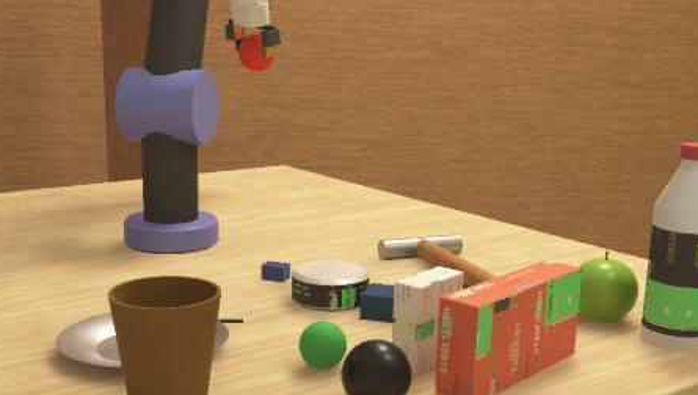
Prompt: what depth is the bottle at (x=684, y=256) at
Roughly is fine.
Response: The scene depth at the bottle at (x=684, y=256) is 858 mm.

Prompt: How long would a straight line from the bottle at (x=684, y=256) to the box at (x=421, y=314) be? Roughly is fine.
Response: A straight line from the bottle at (x=684, y=256) to the box at (x=421, y=314) would be 265 mm long.

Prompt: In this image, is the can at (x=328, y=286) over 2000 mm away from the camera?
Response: no

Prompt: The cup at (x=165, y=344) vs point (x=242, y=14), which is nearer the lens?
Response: Of point (x=242, y=14) and the cup at (x=165, y=344), the one nearer the lens is the cup at (x=165, y=344).

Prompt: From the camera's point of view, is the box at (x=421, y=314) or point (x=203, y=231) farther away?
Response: Between point (x=203, y=231) and the box at (x=421, y=314), the more distant from the lens is point (x=203, y=231).

